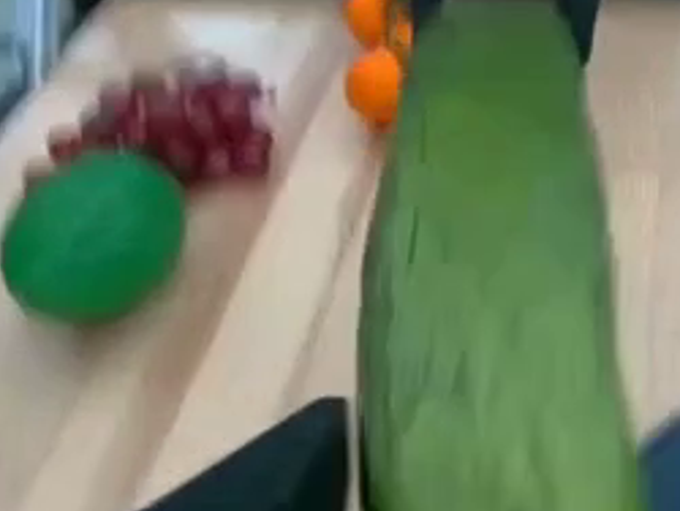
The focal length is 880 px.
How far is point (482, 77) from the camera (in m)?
0.135
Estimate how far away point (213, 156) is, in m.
0.442
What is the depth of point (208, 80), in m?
0.451
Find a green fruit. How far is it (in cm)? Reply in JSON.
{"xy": [96, 224], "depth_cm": 36.6}
